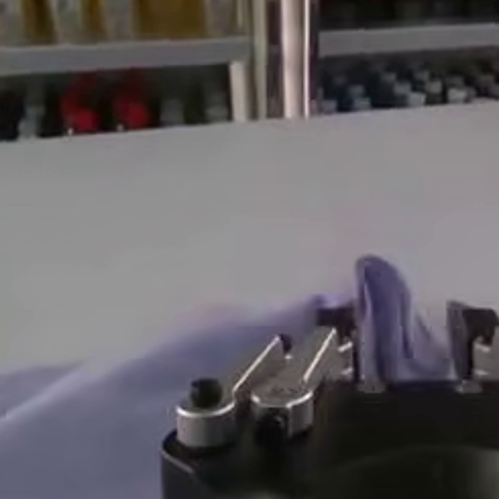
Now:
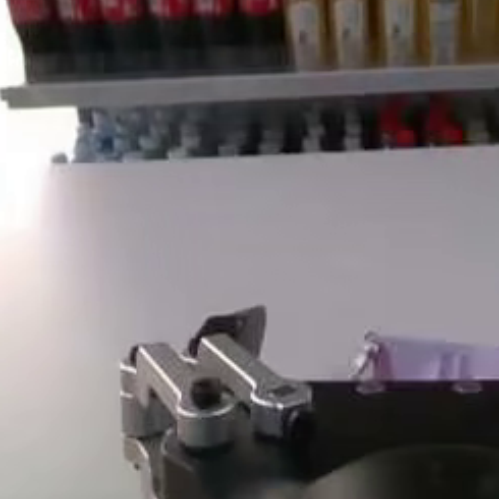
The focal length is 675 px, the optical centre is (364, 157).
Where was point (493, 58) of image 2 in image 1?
[177, 33]
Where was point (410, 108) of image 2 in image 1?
[104, 87]
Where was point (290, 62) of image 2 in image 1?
out of view
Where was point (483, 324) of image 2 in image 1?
out of view
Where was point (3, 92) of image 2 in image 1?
out of view
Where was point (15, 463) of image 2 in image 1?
out of view
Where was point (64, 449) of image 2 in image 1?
out of view
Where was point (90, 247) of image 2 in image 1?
out of view
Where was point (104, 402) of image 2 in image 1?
out of view
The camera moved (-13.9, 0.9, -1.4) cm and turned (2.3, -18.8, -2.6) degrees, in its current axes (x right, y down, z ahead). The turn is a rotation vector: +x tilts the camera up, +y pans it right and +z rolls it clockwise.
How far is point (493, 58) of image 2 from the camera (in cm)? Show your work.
Same point in image 1: (177, 33)
Lens distortion: small
Corrected for the turn = (177, 33) rotated by (-2.3, 18.8, 2.6) degrees = (408, 62)
Parallax in x = 408 - 493 = -85 px
Pixels from centre = 408 - 364 = 44 px
Depth = (focal length * move right - pixels from centre * move ahead) / parallax = (675 * (-13.9) - 44 * (-1.4)) / (-85) = (-9382.5 - (-61.6)) / (-85) = -9320.9 / (-85) = 109.7 cm
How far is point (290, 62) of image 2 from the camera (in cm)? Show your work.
Same point in image 1: out of view, so can't triangulate
Depth ~ 108.2 cm
